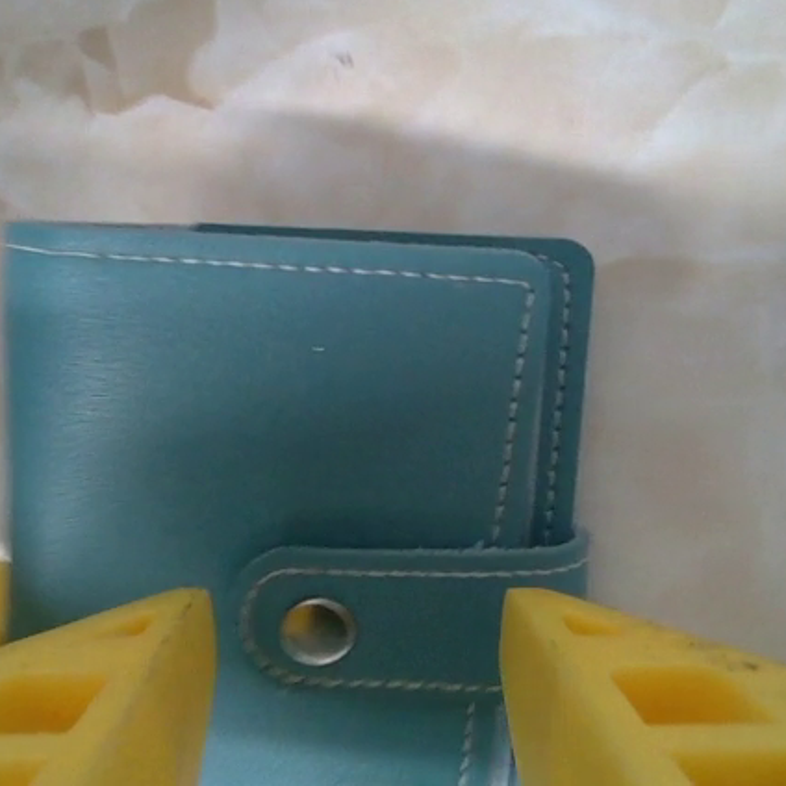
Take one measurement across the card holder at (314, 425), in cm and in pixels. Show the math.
Physical size ≈ 8.0 cm
Edges: (12, 503), (572, 510)
Apparent size = √((572 - 12)² + (510 - 503)²) = 560 px
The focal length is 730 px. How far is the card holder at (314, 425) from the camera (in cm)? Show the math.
Depth = focal length × physical size / apparent size = 730 × 8.0 / 560 = 10.4 cm
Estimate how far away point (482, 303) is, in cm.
9.2
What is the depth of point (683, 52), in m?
0.110
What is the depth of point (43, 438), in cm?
10.0
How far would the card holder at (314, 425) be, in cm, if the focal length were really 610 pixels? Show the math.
Depth = focal length × physical size / apparent size = 610 × 8.0 / 560 = 8.7 cm
